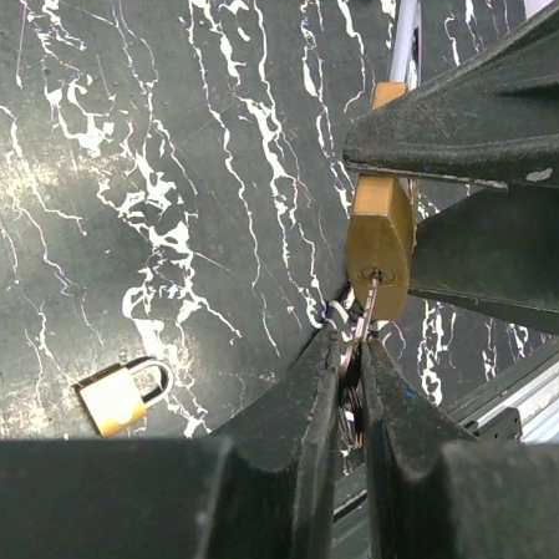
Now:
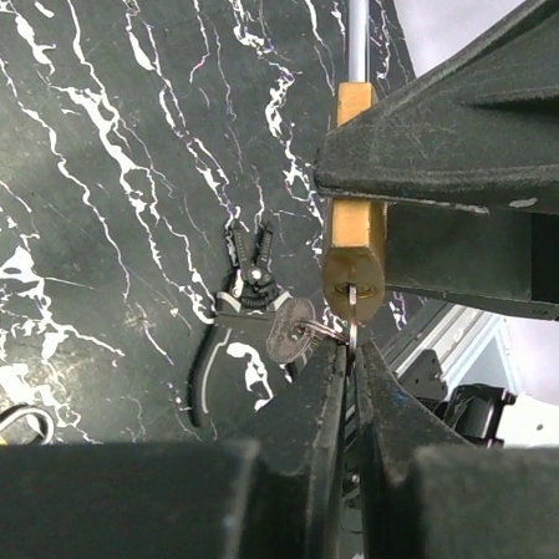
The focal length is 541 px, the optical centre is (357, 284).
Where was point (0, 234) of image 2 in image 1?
[169, 208]
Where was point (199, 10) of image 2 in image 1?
[363, 53]
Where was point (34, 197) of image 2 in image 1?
[202, 183]
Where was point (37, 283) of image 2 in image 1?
[188, 255]
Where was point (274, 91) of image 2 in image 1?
hidden
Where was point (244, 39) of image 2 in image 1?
hidden
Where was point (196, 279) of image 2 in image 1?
[314, 284]
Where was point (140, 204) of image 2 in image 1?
[282, 207]
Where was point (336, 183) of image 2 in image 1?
moved
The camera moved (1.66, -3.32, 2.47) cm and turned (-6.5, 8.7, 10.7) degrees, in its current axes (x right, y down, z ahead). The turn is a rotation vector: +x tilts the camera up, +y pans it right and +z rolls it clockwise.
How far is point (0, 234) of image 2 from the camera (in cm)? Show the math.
In image 1: (169, 208)
Lens distortion: small
Without the rotation = (169, 208) rotated by (6.5, -8.7, -10.7) degrees = (48, 185)
Parallax in y = 185 - 234 = -49 px
Pixels from centre = 185 - 284 = -99 px
Depth = (focal length * move down - pixels from centre * move ahead) / parallax = (541 * (-3.32) - (-99) * 2.47) / (-49) = (-1796.12 - (-244.53)) / (-49) = -1551.59 / (-49) = 31.7 cm
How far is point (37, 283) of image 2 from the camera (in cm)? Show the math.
In image 1: (188, 255)
Lens distortion: small
Without the rotation = (188, 255) rotated by (6.5, -8.7, -10.7) degrees = (82, 232)
Parallax in y = 232 - 283 = -51 px
Pixels from centre = 232 - 284 = -52 px
Depth = (focal length * move down - pixels from centre * move ahead) / parallax = (541 * (-3.32) - (-52) * 2.47) / (-51) = (-1796.12 - (-128.44)) / (-51) = -1667.68 / (-51) = 32.7 cm
